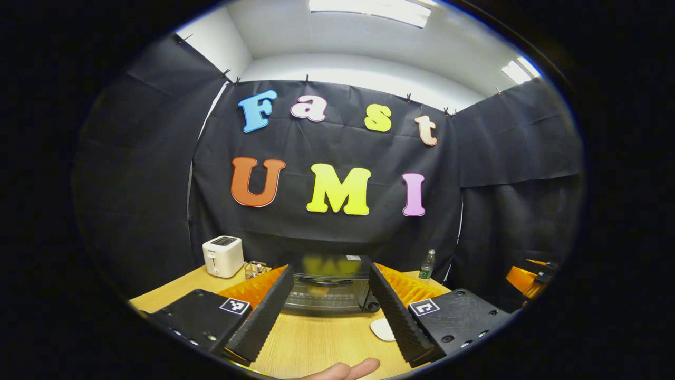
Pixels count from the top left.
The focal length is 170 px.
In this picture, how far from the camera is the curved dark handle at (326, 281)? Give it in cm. 35 cm
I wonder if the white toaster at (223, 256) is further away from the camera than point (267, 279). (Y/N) Y
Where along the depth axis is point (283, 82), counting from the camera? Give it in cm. 86 cm
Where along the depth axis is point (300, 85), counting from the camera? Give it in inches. 35 in
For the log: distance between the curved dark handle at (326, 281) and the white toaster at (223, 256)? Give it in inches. 15 in
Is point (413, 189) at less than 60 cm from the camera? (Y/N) N
